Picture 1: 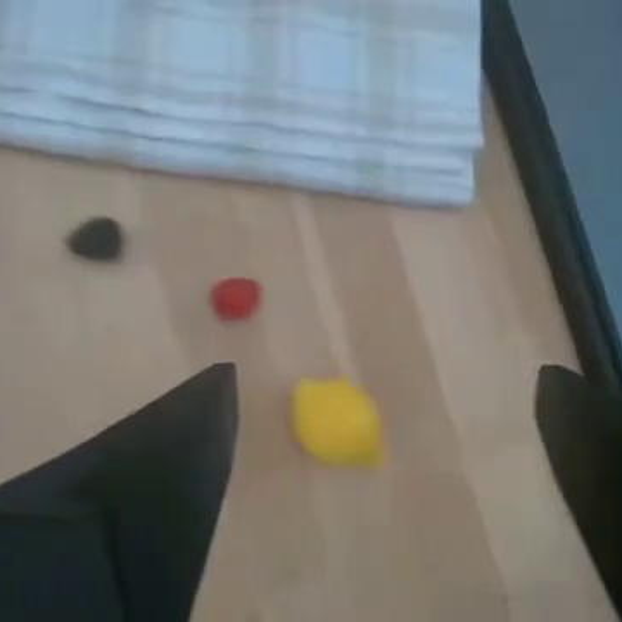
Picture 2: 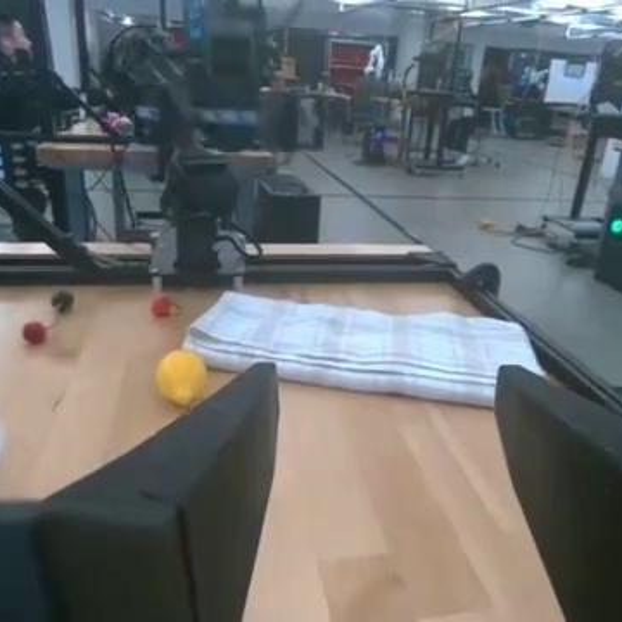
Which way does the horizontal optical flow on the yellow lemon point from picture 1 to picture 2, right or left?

left

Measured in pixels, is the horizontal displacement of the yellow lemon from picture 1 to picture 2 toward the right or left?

left

